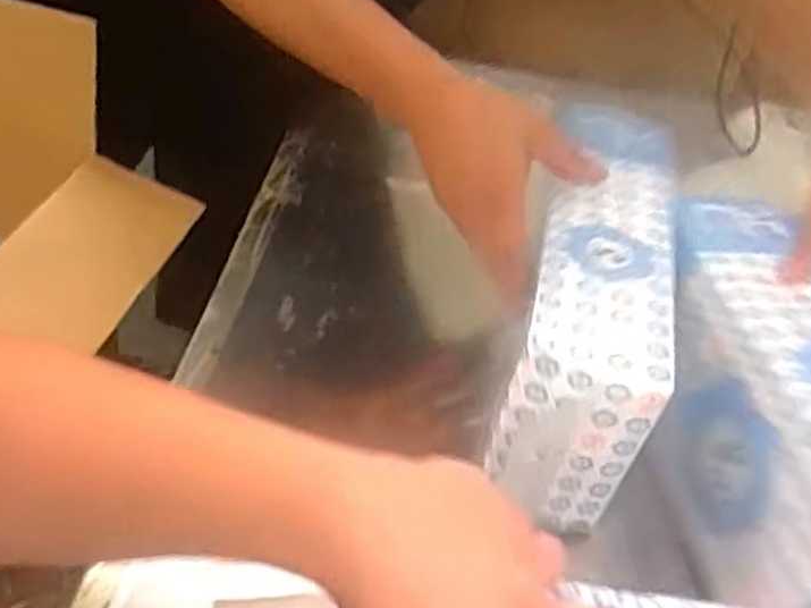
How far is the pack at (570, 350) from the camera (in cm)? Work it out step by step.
Opposite edges: (647, 123), (554, 534)
Actual size ≈ 31.8 cm
Size in pixels = √((647 - 554)² + (534 - 123)²) = 421 px
Focal length ≈ 830 px
Depth = focal length · actual size / size in pixels = 830 · 31.8 / 421 = 62.7 cm
